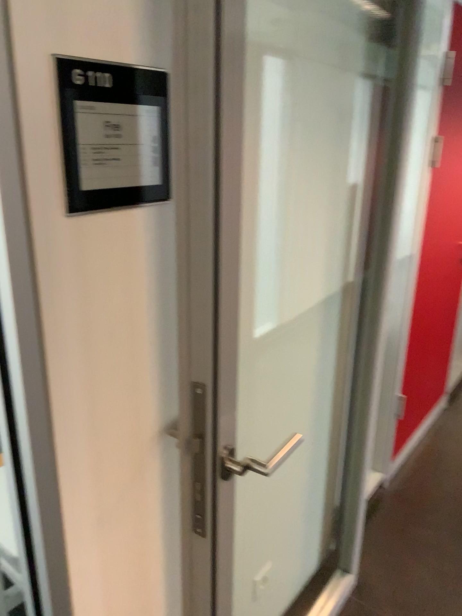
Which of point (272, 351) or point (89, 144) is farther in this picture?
point (272, 351)

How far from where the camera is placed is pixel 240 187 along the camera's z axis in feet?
2.75

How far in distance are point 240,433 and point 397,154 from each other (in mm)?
866

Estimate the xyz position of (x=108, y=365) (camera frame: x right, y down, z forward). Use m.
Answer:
(-0.21, 0.11, 0.87)

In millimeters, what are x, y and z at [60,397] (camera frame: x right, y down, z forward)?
(-267, 151, 808)

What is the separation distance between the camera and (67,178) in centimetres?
73

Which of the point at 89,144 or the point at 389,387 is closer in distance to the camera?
the point at 89,144

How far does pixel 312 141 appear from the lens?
125cm

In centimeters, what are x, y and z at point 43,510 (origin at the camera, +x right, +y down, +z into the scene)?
(-31, 35, 86)

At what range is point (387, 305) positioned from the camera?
199 centimetres

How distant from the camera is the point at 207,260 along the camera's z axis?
805mm

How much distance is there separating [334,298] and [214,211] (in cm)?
84

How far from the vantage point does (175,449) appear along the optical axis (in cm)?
113

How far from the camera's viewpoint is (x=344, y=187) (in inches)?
56.5

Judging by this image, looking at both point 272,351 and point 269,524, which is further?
point 269,524

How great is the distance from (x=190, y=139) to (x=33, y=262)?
30cm

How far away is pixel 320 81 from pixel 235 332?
630 mm

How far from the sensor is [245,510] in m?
1.36

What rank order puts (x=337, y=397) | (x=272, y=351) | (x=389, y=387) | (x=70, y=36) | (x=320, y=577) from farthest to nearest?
(x=389, y=387) → (x=320, y=577) → (x=337, y=397) → (x=272, y=351) → (x=70, y=36)

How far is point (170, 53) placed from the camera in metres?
0.83

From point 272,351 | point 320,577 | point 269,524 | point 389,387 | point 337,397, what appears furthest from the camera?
point 389,387

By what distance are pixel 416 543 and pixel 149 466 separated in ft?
5.36

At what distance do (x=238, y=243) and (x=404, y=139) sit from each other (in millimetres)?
788
